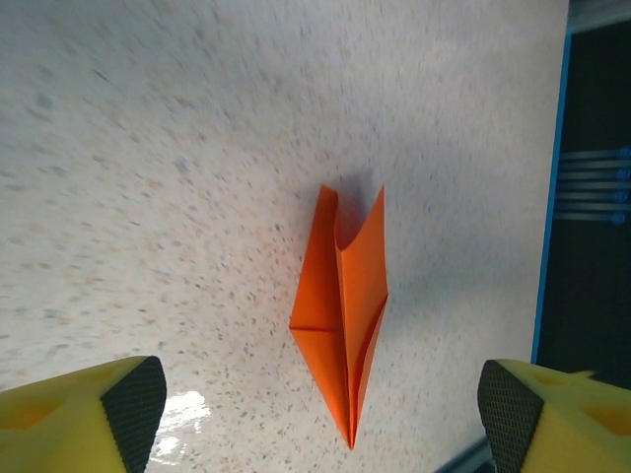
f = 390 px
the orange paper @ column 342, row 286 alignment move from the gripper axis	1.3 cm right; 6.0 cm down
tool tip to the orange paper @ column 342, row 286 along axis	12.7 cm
